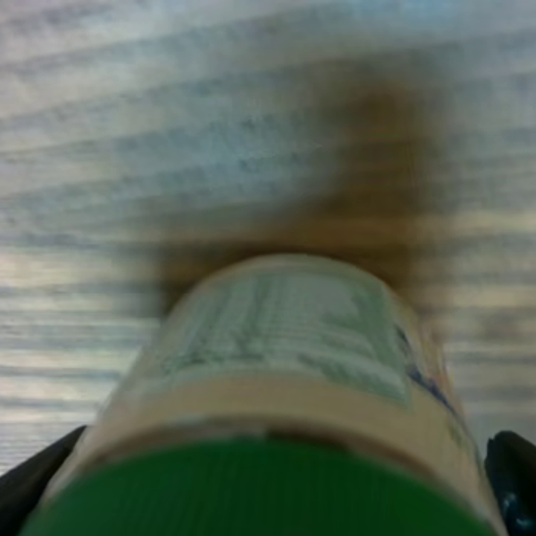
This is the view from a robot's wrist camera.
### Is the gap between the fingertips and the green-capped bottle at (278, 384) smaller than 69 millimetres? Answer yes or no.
Yes.

